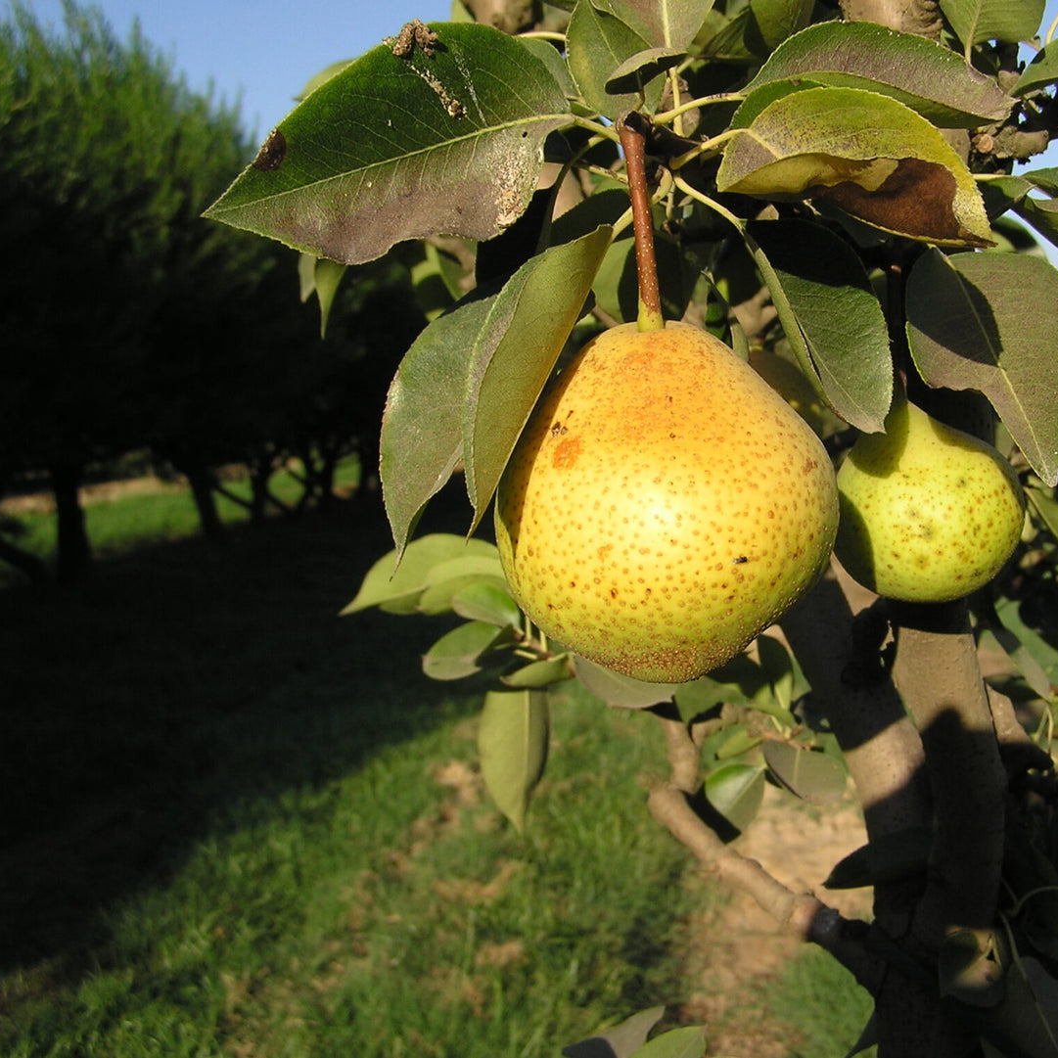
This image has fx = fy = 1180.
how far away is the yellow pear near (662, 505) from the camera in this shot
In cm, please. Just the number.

26.4

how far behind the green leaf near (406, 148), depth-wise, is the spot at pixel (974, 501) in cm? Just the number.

7.1

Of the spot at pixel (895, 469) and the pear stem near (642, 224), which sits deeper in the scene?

spot at pixel (895, 469)

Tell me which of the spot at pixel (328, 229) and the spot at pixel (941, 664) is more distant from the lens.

spot at pixel (941, 664)

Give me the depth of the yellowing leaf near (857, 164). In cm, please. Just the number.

23.4

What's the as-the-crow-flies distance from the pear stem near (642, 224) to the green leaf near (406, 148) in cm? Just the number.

5.7

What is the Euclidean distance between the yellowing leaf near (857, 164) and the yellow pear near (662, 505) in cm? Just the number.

8.3

